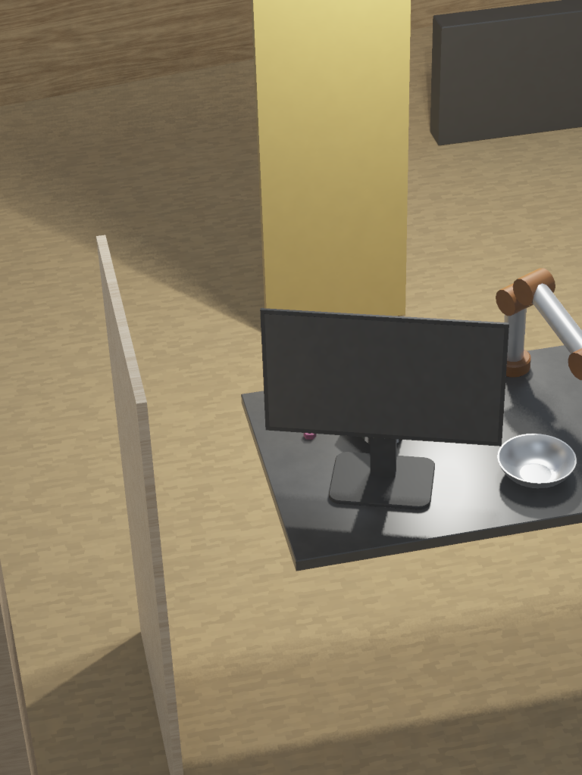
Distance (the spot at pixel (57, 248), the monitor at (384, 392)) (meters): 2.58
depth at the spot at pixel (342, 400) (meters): 3.52
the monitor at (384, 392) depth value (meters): 3.49
